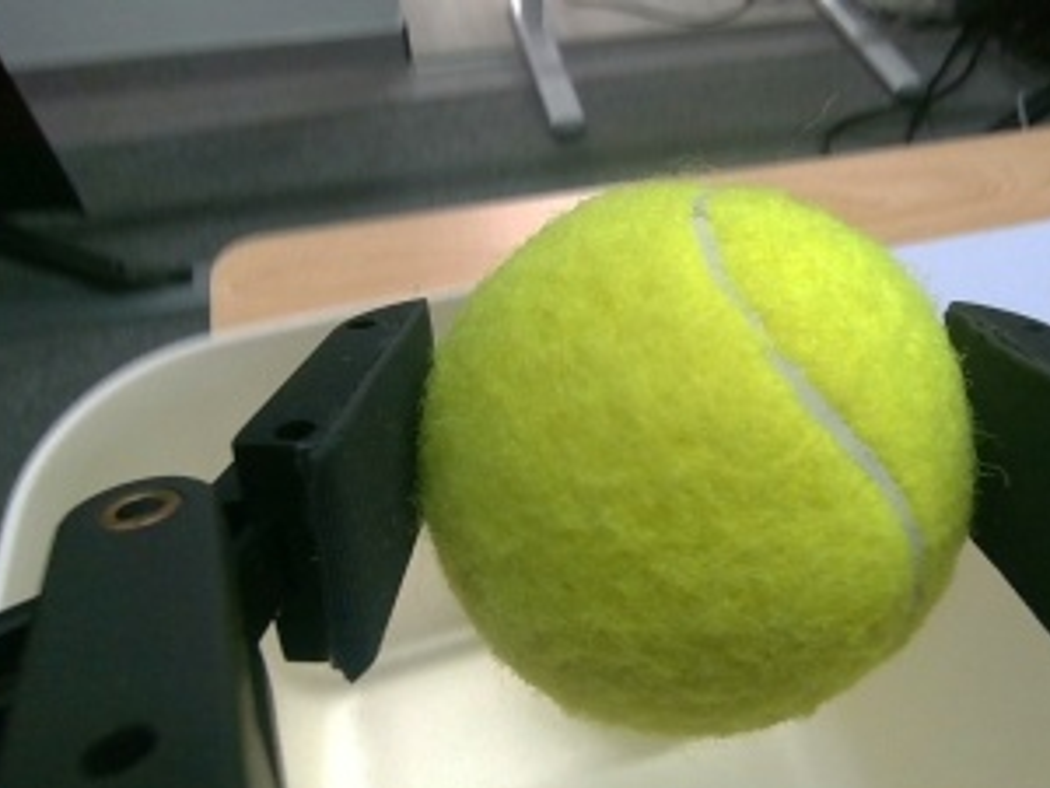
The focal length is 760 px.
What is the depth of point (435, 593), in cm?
25.2
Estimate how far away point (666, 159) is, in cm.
152.0
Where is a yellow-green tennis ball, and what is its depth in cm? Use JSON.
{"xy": [694, 446], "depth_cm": 7.7}
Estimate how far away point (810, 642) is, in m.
0.08
